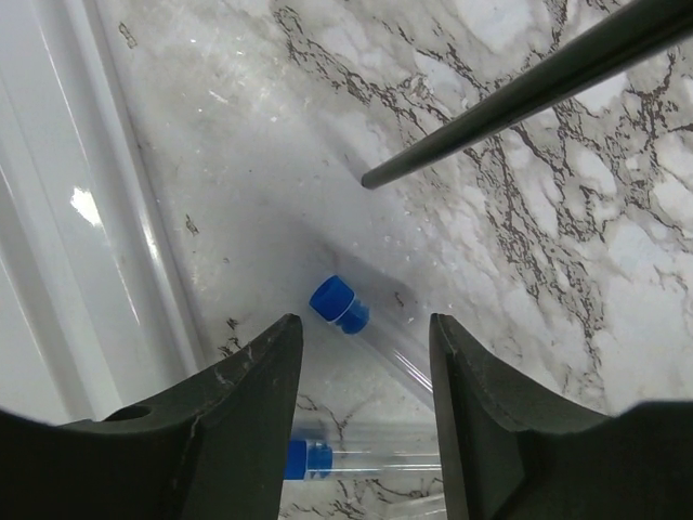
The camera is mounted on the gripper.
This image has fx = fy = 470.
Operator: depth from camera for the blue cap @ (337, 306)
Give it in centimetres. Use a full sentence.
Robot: The estimated depth of the blue cap @ (337, 306) from the camera is 15.1 centimetres.
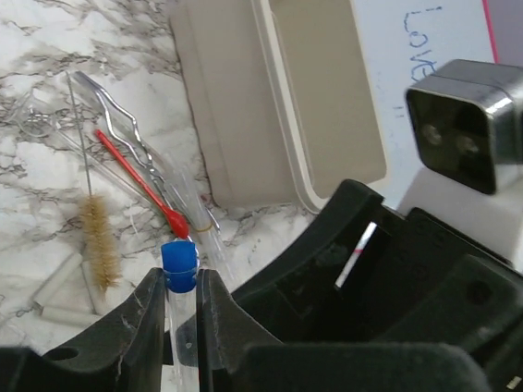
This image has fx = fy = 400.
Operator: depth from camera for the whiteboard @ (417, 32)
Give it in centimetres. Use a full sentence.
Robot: The estimated depth of the whiteboard @ (417, 32) from the camera is 63.6 centimetres.
